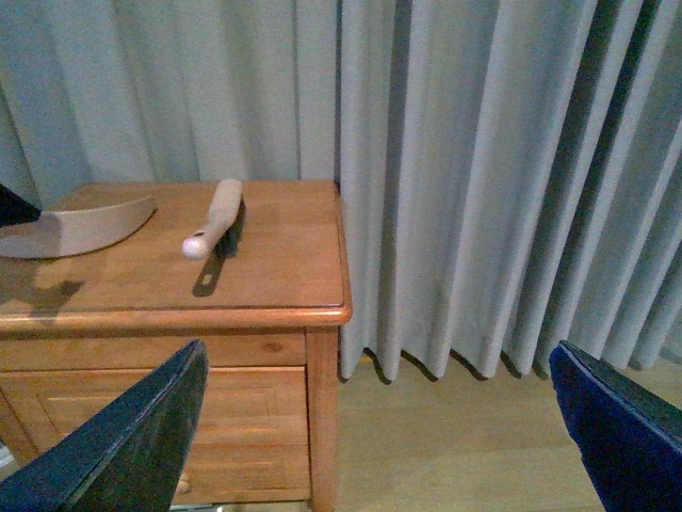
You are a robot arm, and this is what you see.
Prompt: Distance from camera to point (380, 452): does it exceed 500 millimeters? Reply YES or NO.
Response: YES

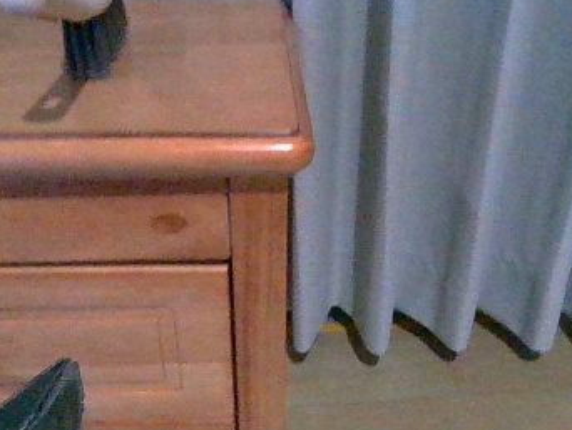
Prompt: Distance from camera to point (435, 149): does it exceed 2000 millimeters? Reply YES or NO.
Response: NO

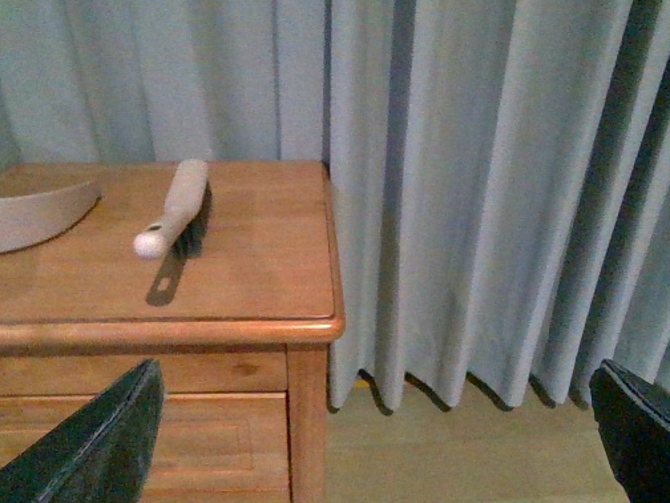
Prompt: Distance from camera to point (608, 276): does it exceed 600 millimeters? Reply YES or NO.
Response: YES

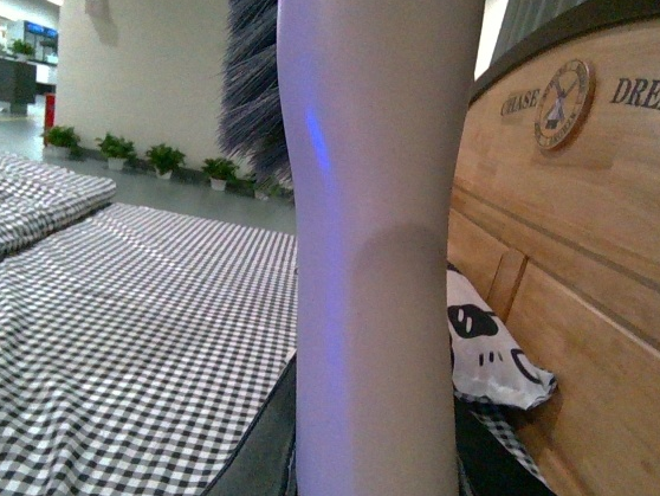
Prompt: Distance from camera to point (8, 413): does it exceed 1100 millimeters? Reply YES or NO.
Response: NO

